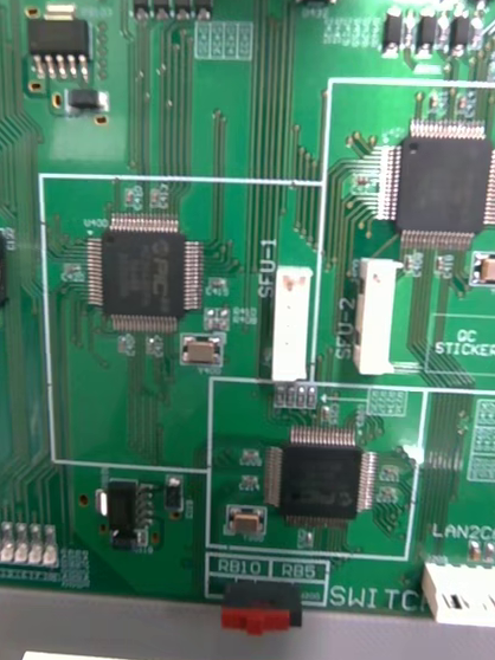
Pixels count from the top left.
### So how far away from us is the board at x=214, y=116 in this picture? Tell me briefly.
Estimated at 0.052 meters.

### Pixel x=128, y=508 — depth? Tell me briefly.
Roughly 0.062 meters.

### What's the camera's distance to pixel x=281, y=644? Tell me briefly.
Somewhere near 0.066 meters.

### Estimate how far from the lens pixel x=422, y=531 is. Tell me briefly.
Estimated at 0.061 meters.

### Is the gap between the camera and pixel x=133, y=495 smaller than 0.1 meters? Yes or no?
Yes.

### Is the gap between the camera and pixel x=323, y=259 smaller than 0.026 meters? Yes or no?
No.

### is pixel x=230, y=517 closer than 0.15 meters to the camera
Yes or no?
Yes.

### Let me know the depth of pixel x=5, y=44. Tell me briefly.
About 0.051 meters.

